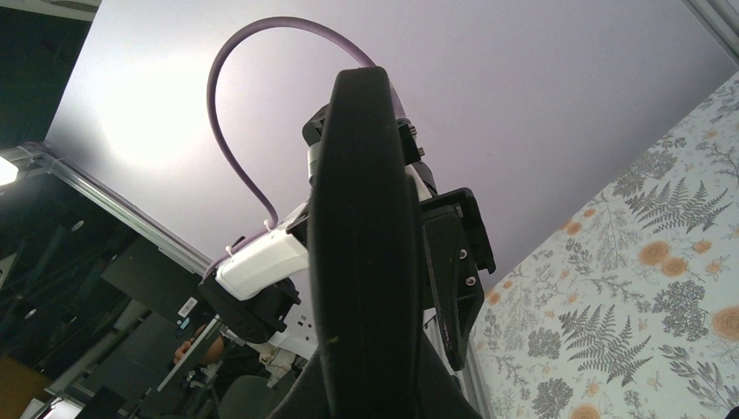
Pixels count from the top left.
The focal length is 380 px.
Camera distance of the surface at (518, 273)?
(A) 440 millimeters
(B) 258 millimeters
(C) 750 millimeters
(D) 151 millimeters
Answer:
C
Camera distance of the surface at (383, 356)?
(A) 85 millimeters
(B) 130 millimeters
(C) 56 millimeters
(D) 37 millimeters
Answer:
C
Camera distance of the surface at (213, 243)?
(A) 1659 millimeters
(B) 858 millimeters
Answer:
B
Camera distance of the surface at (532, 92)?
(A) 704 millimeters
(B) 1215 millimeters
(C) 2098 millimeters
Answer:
A
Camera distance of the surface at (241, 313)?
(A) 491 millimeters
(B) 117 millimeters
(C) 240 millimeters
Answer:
A
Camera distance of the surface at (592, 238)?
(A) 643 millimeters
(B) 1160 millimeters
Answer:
A
